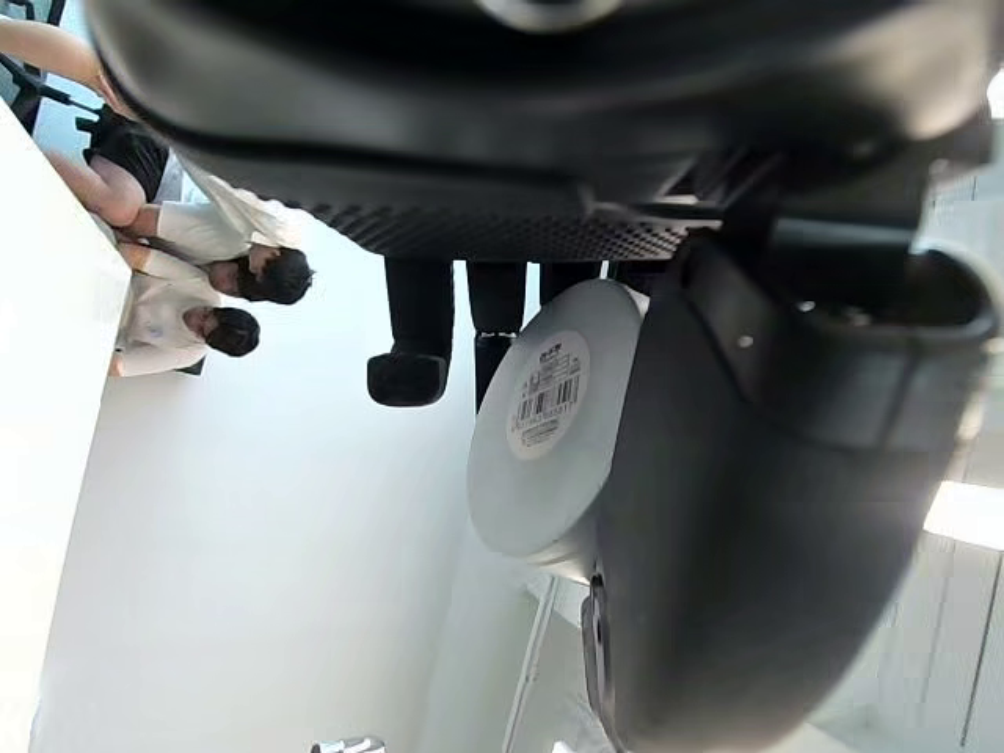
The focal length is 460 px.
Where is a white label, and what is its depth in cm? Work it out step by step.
Location: (552, 385)
Endpoints: (523, 458), (573, 333)
Size in the image = sqrt((573 - 523)**2 + (458 - 333)**2) = 135 px
True size ~ 2.8 cm
Depth = focal length * true size / size in the image = 460 * 2.8 / 135 = 9.5 cm
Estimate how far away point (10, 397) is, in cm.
46.5
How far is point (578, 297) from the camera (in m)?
0.10
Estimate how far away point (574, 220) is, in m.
0.08
